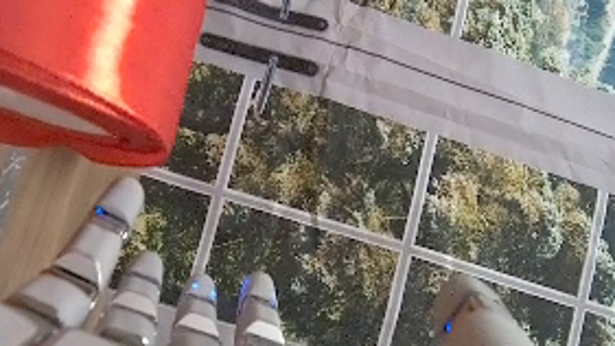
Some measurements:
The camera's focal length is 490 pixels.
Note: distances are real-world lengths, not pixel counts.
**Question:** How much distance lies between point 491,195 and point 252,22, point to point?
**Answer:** 11.8 inches

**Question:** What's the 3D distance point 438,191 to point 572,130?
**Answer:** 6.5 inches

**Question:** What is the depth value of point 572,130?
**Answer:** 21.9 inches

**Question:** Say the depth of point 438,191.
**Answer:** 20.4 inches

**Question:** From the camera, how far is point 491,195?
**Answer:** 20.7 inches

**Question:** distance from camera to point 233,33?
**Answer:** 20.7 inches

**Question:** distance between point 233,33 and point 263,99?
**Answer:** 2.8 inches

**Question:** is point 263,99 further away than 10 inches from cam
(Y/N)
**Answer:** Y

